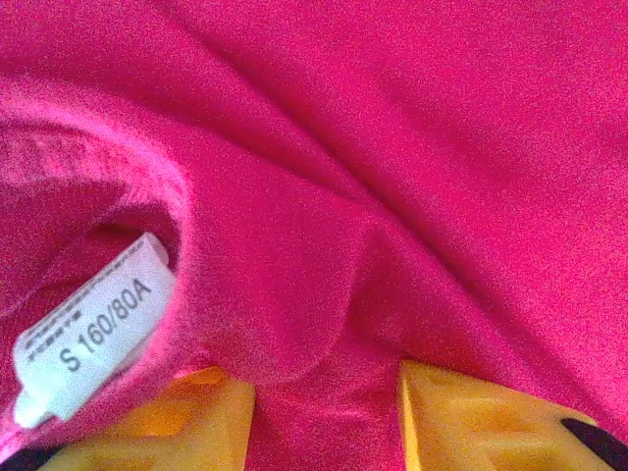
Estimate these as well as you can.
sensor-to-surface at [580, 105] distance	3.0 inches
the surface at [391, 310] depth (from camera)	3.3 inches
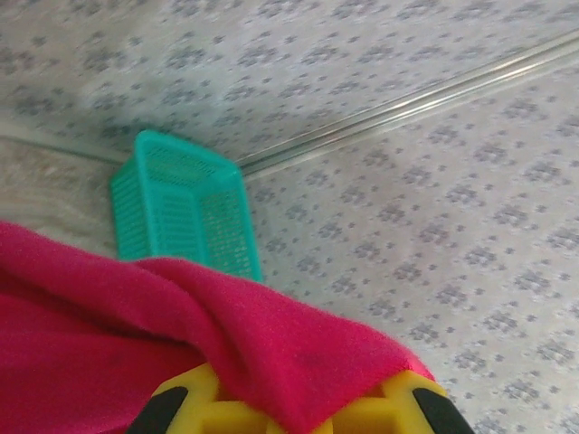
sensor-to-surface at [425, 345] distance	25.8 inches
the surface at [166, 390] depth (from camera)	2.4 inches
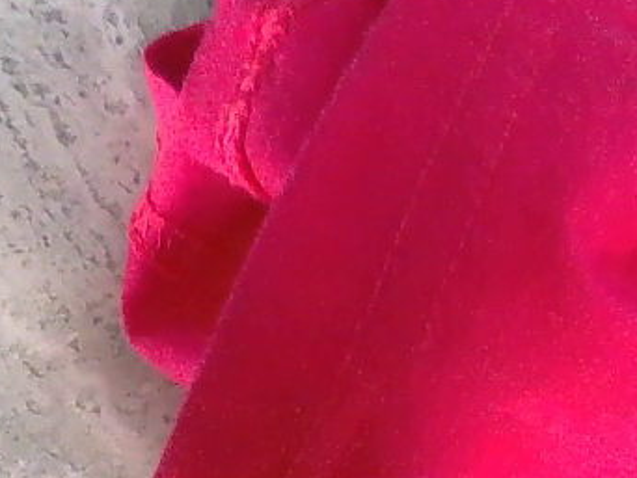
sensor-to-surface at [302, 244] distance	4.0 inches
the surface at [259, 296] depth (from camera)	3.9 inches
